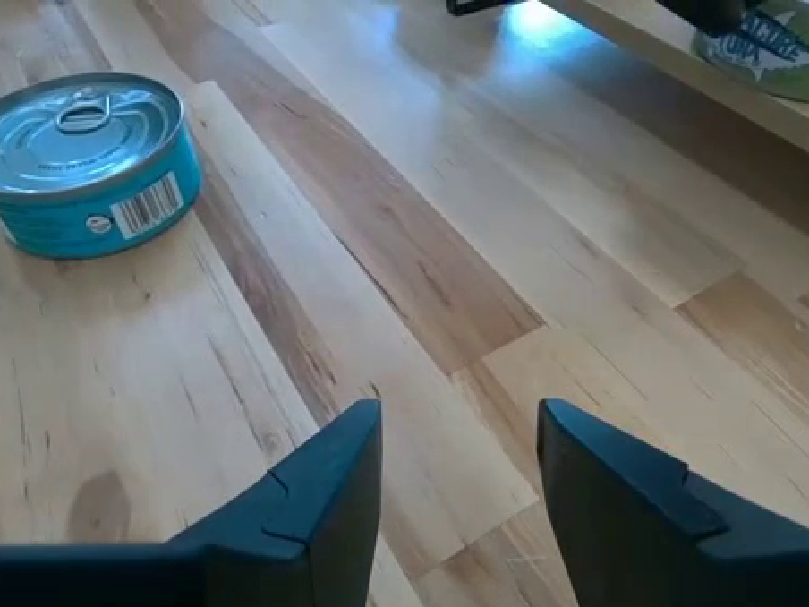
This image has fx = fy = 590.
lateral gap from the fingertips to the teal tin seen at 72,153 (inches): left by 5
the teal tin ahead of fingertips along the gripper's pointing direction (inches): 5
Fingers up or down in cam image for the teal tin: up
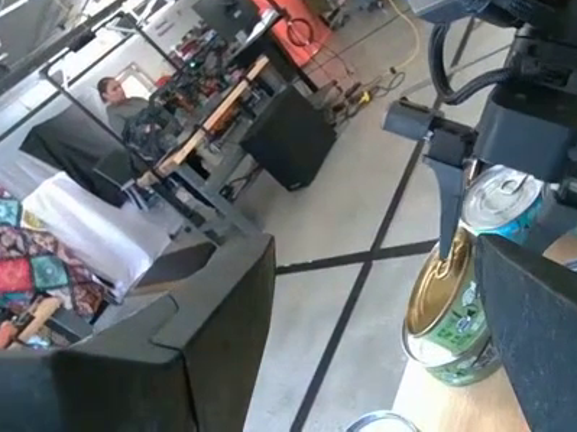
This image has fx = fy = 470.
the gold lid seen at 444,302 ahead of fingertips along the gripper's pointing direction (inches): 8
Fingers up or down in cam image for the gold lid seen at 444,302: down
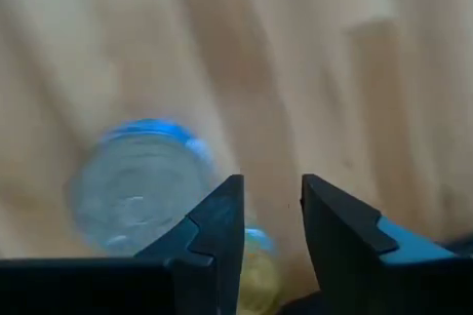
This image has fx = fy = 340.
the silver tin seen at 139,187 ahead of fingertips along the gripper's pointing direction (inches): 3
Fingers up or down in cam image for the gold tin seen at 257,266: down
